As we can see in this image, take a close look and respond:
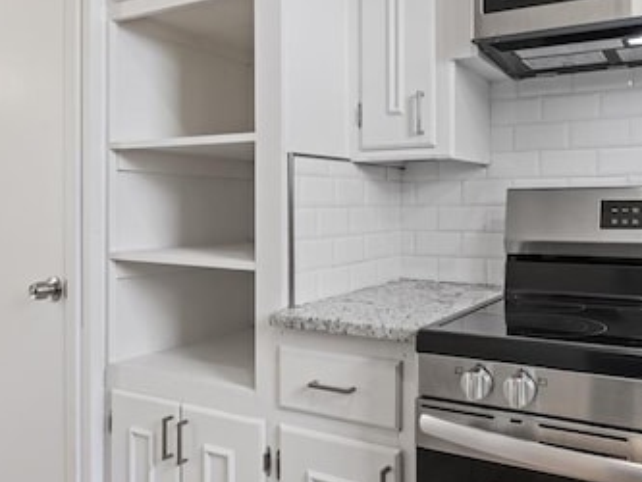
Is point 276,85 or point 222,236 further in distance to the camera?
point 222,236

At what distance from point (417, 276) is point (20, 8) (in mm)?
1492

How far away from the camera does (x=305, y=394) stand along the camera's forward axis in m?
1.47

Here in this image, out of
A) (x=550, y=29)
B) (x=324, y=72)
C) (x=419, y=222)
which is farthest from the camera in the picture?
(x=419, y=222)

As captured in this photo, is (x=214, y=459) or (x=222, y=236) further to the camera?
(x=222, y=236)

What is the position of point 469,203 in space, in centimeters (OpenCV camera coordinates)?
(46, -12, 186)

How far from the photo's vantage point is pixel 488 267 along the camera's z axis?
1.84 meters

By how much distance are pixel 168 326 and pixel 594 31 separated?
151 centimetres

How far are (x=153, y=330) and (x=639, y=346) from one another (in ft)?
4.71

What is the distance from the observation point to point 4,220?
80.7 inches

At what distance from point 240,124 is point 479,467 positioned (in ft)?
5.04

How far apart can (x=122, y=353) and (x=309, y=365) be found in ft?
2.32

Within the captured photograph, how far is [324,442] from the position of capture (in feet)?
4.71

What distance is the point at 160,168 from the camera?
2.00 meters

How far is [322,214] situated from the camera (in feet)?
5.40

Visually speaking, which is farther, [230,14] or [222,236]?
[222,236]

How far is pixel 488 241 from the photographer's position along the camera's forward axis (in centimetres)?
184

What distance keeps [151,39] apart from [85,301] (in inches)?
32.1

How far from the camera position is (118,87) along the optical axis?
6.10ft

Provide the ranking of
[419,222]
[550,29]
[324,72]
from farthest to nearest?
[419,222] > [324,72] > [550,29]

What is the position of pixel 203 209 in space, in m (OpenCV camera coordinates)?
(-0.40, -0.11, 2.18)

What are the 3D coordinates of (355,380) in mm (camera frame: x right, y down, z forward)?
(80, 302, 1381)

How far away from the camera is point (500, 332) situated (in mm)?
1174
